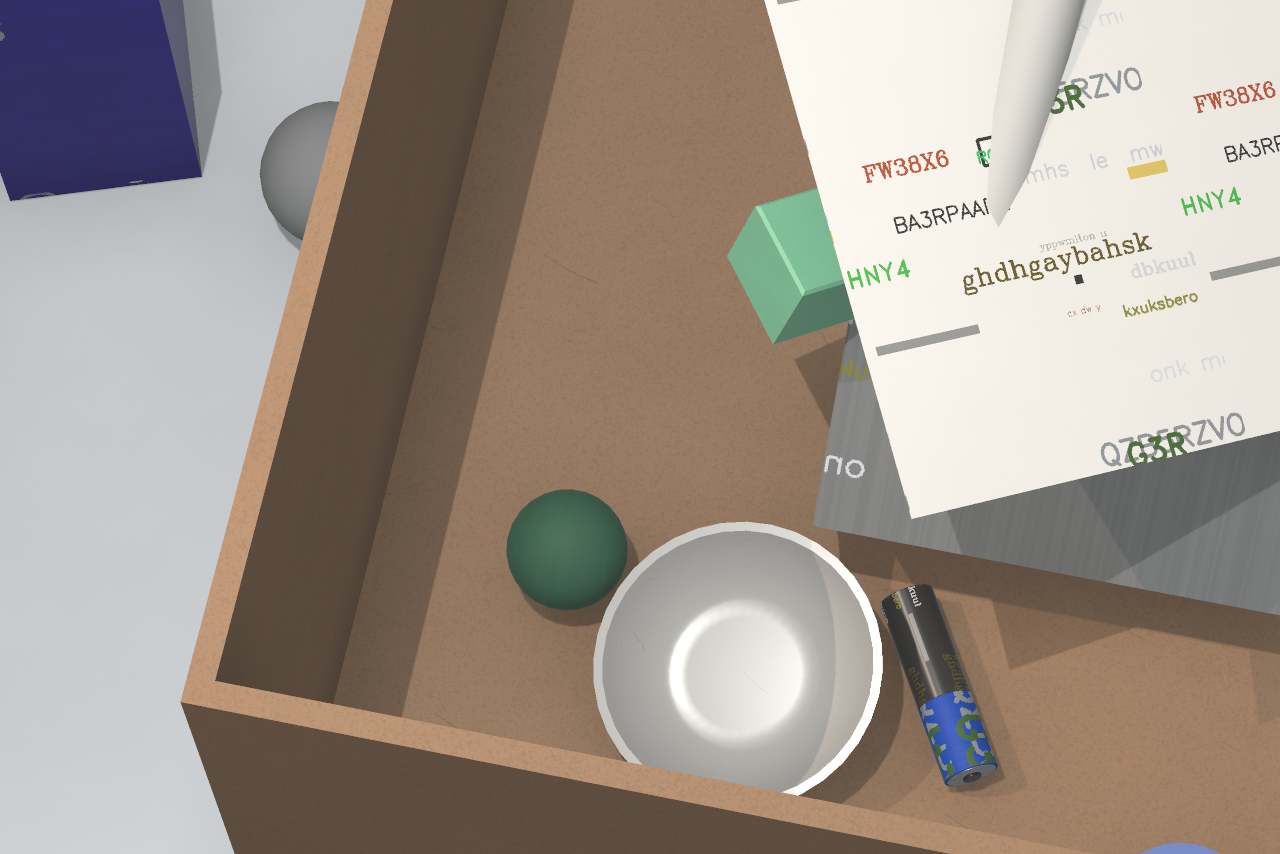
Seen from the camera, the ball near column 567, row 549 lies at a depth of 1.24m.
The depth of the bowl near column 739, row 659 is 1.26m.
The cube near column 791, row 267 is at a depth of 1.17m.
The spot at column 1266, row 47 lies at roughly 1.20m from the camera.
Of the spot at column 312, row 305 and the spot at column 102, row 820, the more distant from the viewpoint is the spot at column 102, row 820.
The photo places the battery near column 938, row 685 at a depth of 1.24m.
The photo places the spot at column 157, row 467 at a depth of 1.30m.
